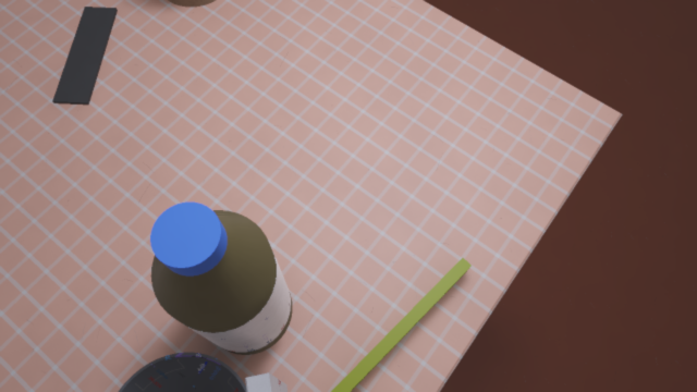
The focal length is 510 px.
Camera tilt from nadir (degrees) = 24
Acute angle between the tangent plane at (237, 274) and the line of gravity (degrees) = 30
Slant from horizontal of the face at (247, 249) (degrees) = 60
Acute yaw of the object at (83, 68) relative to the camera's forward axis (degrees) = 1
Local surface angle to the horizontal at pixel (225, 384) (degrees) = 55
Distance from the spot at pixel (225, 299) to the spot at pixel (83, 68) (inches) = 12
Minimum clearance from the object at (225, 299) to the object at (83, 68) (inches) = 8
